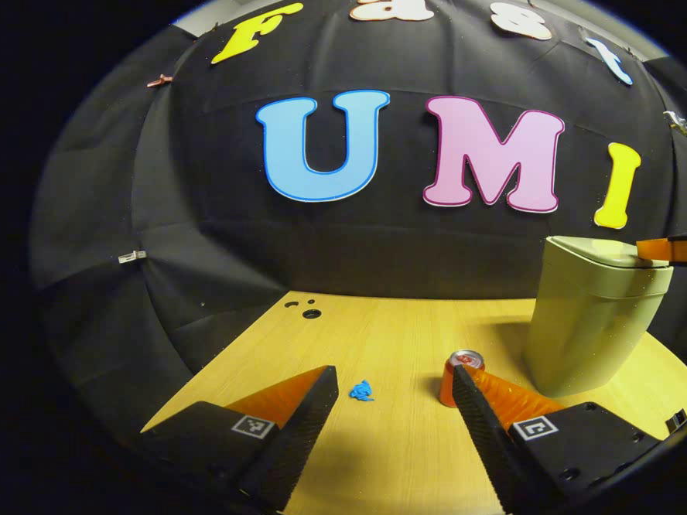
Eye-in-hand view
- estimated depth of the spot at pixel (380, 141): 512 millimeters
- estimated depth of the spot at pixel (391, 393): 366 millimeters
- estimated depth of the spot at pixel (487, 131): 423 millimeters
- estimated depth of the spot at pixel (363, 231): 626 millimeters
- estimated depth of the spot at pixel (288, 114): 520 millimeters
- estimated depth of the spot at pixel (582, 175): 367 millimeters
